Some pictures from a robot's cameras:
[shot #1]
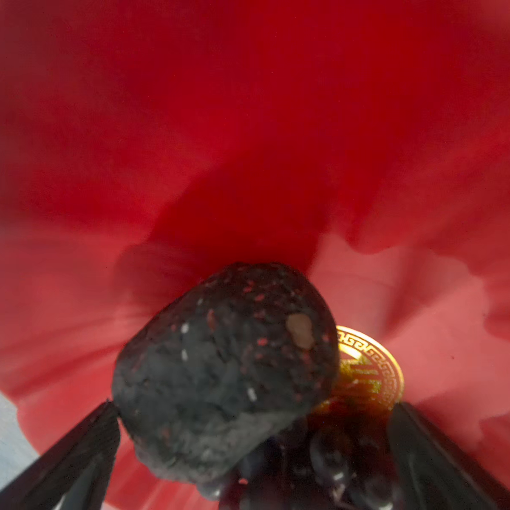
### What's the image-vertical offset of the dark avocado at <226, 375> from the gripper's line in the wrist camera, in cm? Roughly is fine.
3 cm up

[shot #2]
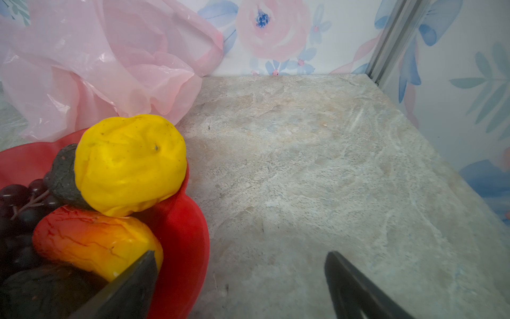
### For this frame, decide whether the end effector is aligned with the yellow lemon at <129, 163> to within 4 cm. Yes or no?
no

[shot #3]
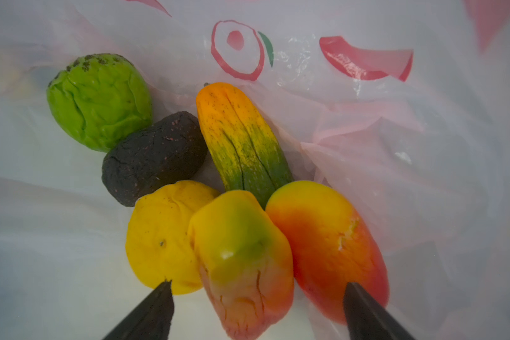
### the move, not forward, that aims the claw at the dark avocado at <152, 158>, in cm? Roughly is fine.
7 cm to the left and 3 cm up

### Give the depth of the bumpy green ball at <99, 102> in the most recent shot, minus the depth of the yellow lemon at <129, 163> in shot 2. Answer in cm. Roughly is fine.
4 cm

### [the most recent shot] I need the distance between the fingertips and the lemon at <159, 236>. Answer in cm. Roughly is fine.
7 cm

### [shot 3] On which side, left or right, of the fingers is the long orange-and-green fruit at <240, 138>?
left

